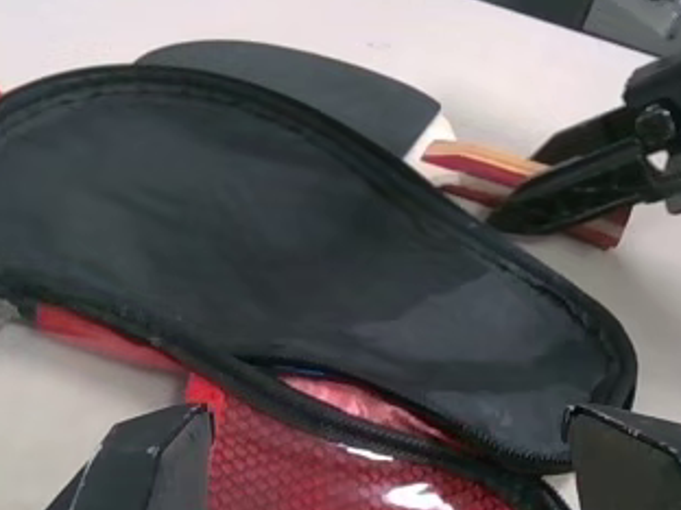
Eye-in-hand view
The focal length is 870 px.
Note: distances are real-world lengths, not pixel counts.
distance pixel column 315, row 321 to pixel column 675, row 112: 165 mm
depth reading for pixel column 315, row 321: 302 mm
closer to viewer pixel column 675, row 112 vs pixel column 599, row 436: pixel column 599, row 436
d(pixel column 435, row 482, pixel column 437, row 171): 201 mm
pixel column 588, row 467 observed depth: 99 mm
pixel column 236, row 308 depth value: 298 mm
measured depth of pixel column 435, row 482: 247 mm
